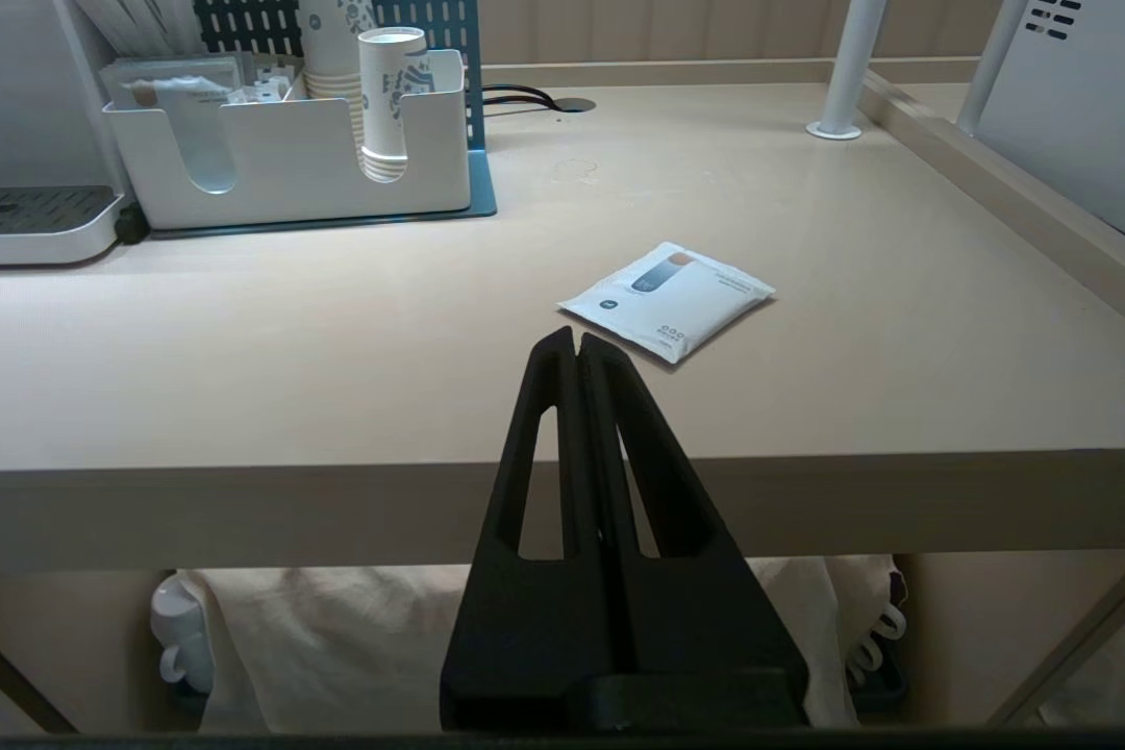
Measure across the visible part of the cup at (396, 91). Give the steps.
Actual size: about 5.6 cm
Opposite edges: (363, 94), (434, 89)
Size in pixels = sqrt((434 - 363)^2 + (94 - 89)^2) = 71 px
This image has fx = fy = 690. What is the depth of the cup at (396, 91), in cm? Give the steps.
Distance = focal length * actual size / size in pixels = 690 * 5.6 / 71 = 54.4 cm
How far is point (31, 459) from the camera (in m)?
0.380
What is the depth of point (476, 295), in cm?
49.6
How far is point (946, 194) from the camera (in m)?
0.616
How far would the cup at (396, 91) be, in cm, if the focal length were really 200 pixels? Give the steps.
Distance = focal length * actual size / size in pixels = 200 * 5.6 / 71 = 15.8 cm
